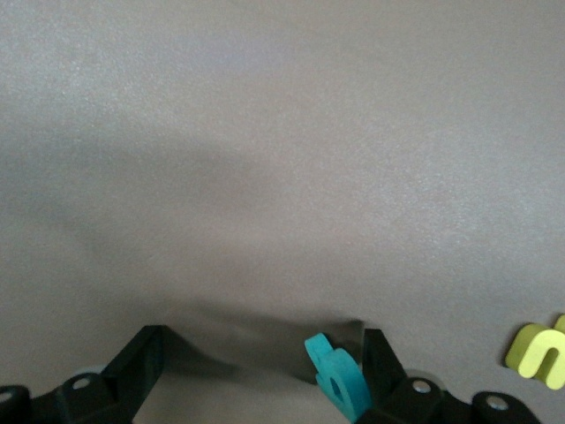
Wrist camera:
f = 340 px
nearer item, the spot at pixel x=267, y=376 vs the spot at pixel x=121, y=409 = The spot at pixel x=121, y=409
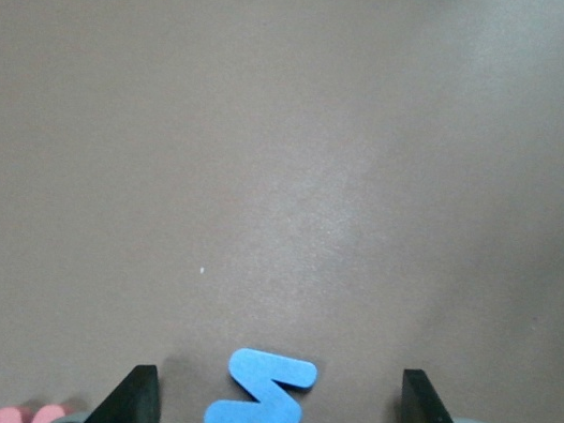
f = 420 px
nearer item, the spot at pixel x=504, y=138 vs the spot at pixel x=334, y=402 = The spot at pixel x=334, y=402
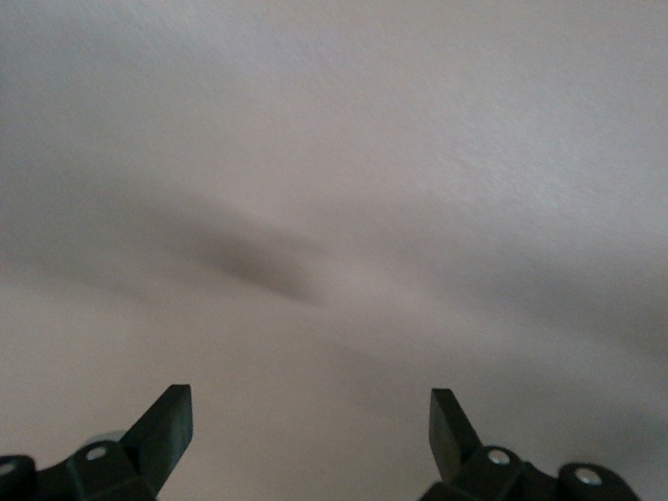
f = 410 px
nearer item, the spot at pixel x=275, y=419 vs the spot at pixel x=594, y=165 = The spot at pixel x=594, y=165
